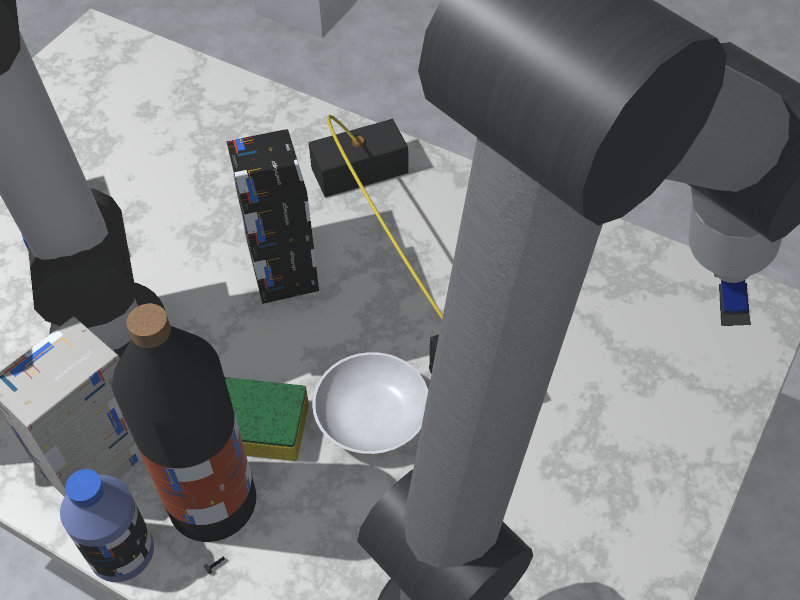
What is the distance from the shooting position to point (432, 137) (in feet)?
8.154

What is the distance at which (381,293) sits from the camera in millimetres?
1164

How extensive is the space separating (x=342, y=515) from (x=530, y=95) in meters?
0.667

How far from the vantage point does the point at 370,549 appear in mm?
768

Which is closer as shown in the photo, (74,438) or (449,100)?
(449,100)

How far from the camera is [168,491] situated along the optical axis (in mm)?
908

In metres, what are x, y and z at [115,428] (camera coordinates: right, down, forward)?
(-0.272, 0.123, 0.975)

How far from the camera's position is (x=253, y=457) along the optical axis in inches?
41.01

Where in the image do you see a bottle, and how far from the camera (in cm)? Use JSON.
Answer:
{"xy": [106, 525], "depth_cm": 88.4}

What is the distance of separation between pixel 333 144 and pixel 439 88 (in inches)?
31.28

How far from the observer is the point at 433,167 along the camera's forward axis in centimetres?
128.1

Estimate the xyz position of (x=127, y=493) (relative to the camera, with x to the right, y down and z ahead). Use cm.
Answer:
(-24.3, 17.2, 90.8)

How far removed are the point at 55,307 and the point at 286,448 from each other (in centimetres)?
26.2

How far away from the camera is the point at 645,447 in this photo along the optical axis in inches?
41.11

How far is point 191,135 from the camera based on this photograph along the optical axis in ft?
4.326

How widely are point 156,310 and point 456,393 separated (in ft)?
0.943

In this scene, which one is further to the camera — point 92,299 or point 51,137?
point 92,299

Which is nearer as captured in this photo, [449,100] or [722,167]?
[449,100]
